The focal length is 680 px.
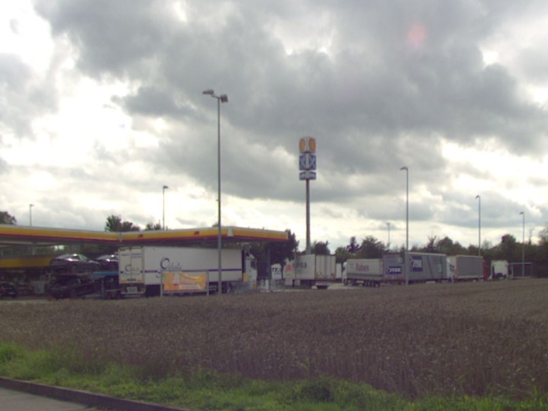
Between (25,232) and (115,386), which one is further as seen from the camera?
(25,232)

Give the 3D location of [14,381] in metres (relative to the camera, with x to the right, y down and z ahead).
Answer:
(-3.87, 2.56, 9.94)

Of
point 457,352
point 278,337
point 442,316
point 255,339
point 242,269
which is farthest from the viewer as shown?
point 242,269

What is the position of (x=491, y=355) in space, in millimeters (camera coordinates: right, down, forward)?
(2438, 1640, 7535)

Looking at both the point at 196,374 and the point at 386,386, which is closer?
the point at 386,386

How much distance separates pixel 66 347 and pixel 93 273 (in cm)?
4297

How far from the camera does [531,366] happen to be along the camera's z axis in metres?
7.24

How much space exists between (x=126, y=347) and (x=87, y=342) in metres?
1.72

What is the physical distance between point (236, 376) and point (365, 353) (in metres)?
1.69

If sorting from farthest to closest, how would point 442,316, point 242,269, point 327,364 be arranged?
1. point 242,269
2. point 442,316
3. point 327,364

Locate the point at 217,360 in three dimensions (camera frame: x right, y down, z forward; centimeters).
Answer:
(-79, 211, 933)

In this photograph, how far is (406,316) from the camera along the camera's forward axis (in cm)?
1311

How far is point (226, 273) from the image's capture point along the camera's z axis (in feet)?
201

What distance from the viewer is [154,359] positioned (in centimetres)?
948

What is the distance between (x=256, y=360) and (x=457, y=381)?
2909 millimetres

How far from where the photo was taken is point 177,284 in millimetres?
37473

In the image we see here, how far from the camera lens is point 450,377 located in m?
7.61

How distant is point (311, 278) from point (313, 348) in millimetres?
70985

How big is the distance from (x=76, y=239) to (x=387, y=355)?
54787 mm

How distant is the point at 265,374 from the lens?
895 cm

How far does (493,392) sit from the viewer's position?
7280 millimetres

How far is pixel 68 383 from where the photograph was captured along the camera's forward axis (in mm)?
9262

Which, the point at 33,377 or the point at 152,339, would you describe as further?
the point at 152,339
